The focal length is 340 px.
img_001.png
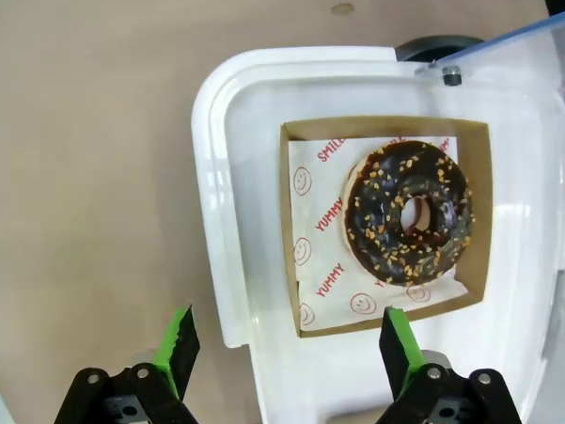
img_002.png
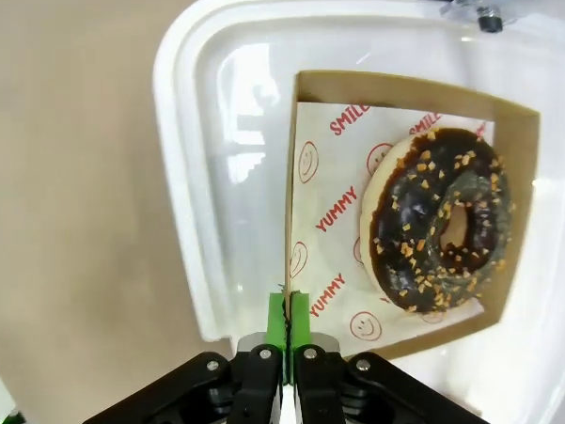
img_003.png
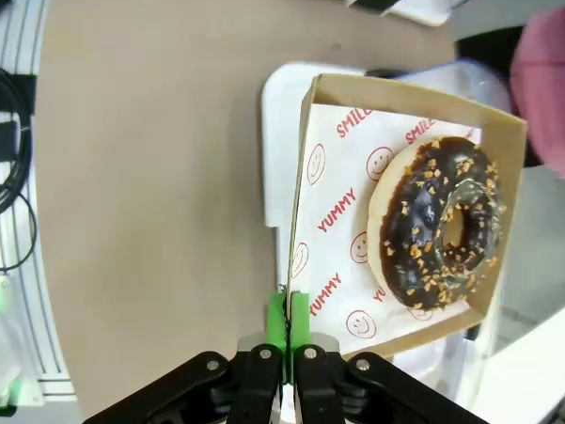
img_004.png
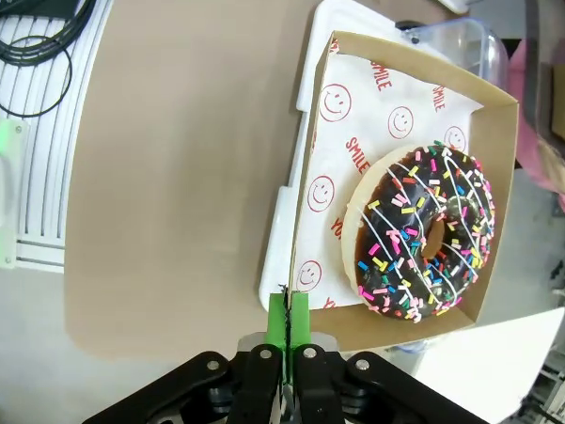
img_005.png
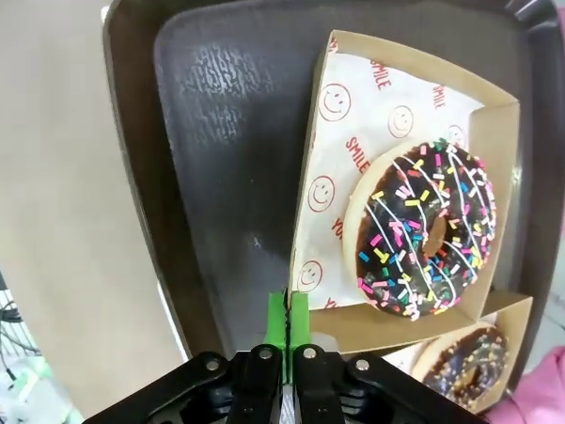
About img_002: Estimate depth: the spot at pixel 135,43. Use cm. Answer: 16.2
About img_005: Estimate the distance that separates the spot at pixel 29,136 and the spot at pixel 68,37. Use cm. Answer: 12.7
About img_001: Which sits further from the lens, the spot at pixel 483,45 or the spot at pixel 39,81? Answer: spot at pixel 39,81
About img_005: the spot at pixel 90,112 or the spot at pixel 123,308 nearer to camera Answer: spot at pixel 90,112
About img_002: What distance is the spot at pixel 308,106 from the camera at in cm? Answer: 15.5
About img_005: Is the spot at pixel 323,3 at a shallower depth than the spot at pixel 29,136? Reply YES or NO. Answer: YES
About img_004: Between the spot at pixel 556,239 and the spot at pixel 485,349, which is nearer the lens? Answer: spot at pixel 485,349
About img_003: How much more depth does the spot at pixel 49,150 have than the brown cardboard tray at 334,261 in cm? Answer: 12.9
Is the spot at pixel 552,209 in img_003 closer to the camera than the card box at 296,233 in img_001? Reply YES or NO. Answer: NO
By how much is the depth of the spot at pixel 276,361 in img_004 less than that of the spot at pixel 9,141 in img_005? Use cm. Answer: 21.9
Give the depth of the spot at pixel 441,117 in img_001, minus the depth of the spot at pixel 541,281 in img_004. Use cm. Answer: -263.3
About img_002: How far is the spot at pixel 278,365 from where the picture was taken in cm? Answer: 9.6
